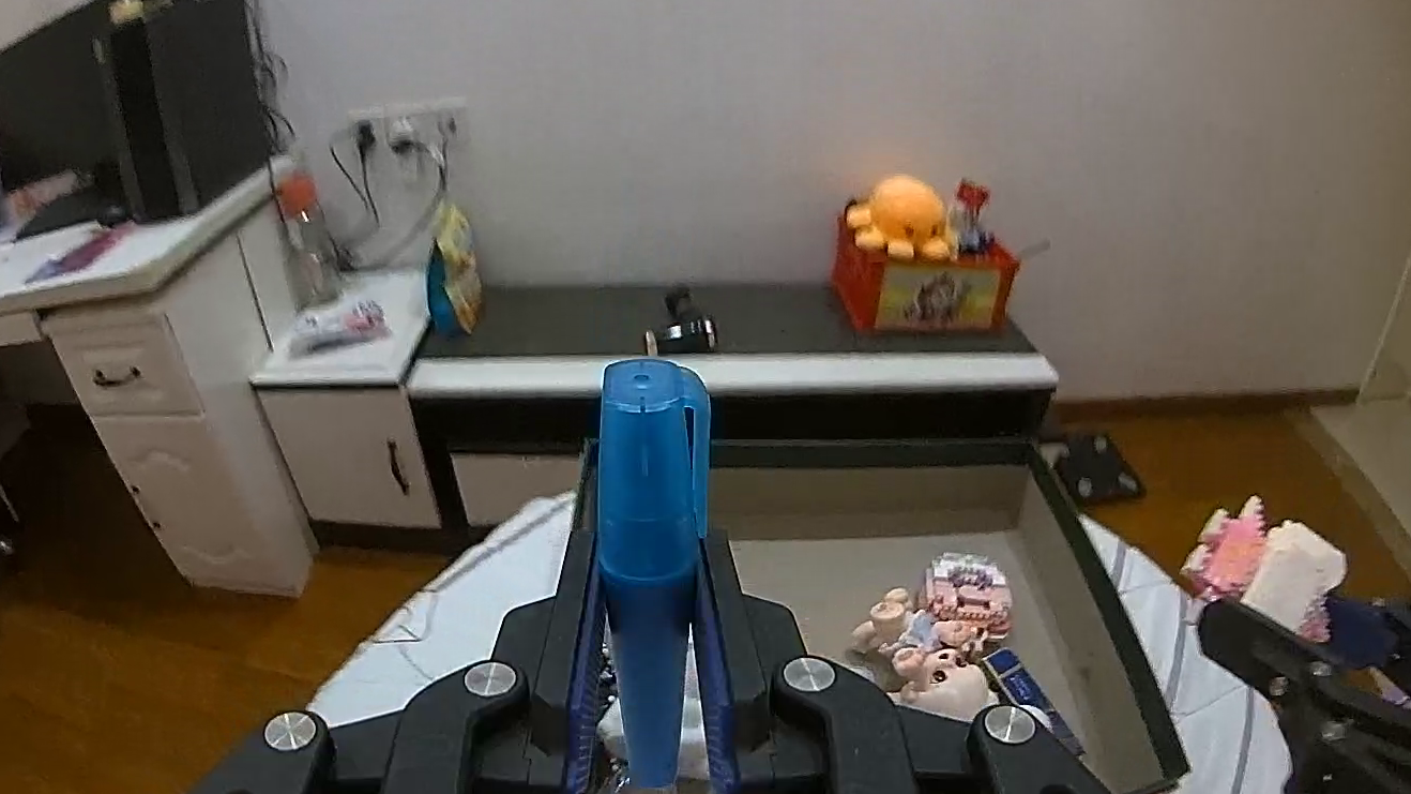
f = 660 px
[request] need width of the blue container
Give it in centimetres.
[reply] 1.5 centimeters
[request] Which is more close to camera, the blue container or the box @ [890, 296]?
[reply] the blue container
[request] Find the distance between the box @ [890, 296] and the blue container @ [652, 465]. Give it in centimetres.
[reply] 115.4 centimeters
